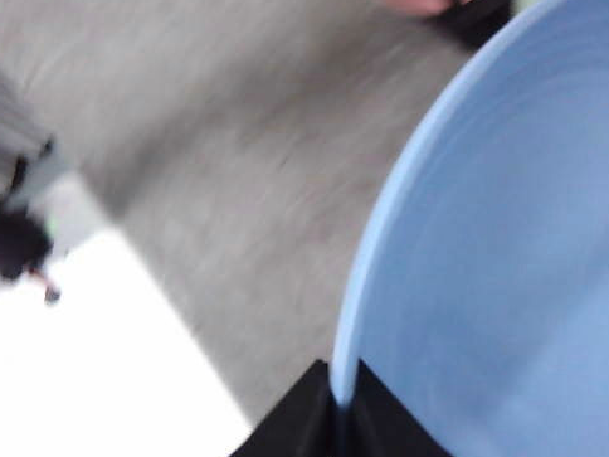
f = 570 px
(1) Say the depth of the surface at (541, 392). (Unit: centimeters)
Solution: about 16.0 cm
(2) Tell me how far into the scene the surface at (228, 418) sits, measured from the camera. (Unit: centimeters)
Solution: about 42.3 cm
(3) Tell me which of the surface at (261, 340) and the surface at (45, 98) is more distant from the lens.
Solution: the surface at (45, 98)
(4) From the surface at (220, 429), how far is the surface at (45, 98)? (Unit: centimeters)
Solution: about 40.7 cm
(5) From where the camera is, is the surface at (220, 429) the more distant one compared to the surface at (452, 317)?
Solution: yes
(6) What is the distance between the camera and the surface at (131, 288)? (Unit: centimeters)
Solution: about 49.7 cm
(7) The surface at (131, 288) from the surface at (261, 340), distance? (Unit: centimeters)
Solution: about 13.6 cm
